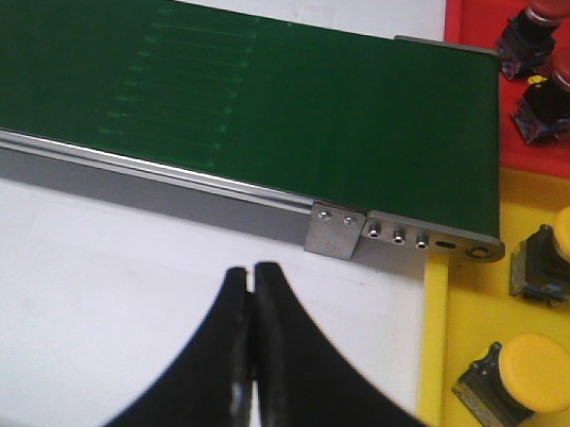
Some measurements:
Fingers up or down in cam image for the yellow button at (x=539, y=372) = down
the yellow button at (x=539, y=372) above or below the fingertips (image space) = below
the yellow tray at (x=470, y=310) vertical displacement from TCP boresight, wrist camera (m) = down: 0.144
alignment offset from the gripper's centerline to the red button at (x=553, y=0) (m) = right: 0.228, up: 0.046
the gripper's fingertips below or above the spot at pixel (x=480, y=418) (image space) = above
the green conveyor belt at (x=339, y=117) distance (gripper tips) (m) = 0.251
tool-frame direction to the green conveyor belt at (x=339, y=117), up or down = down
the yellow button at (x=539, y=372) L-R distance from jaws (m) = right: 0.138
